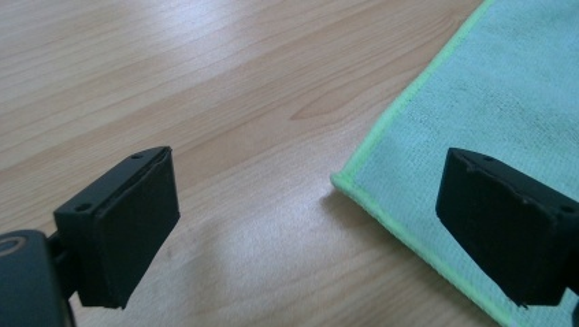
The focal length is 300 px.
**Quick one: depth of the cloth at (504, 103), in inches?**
6.4

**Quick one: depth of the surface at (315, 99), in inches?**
6.4

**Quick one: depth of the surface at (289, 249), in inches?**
4.9

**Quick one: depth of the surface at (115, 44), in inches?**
6.9

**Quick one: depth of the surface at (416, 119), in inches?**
6.1

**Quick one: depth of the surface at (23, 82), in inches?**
6.2

